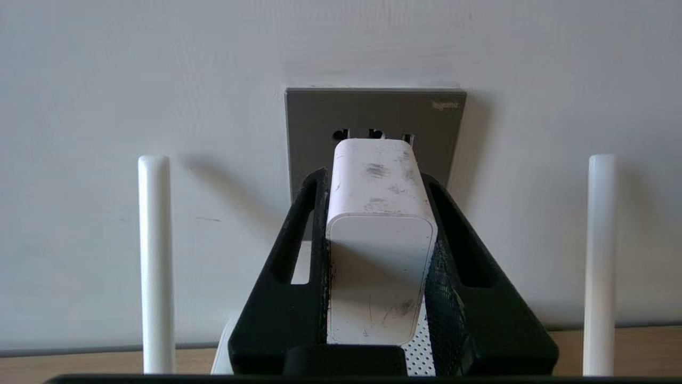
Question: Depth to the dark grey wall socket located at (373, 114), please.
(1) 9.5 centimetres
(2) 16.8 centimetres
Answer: 2

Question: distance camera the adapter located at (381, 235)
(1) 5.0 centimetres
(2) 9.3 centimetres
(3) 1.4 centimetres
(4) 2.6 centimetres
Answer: 2

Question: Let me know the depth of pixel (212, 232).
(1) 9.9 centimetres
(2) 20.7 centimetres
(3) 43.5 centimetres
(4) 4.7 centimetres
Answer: 2

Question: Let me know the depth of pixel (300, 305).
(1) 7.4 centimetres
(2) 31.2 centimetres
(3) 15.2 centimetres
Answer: 1

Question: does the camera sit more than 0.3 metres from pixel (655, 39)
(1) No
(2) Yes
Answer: 1

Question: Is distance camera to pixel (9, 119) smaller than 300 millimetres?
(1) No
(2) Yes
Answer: 2

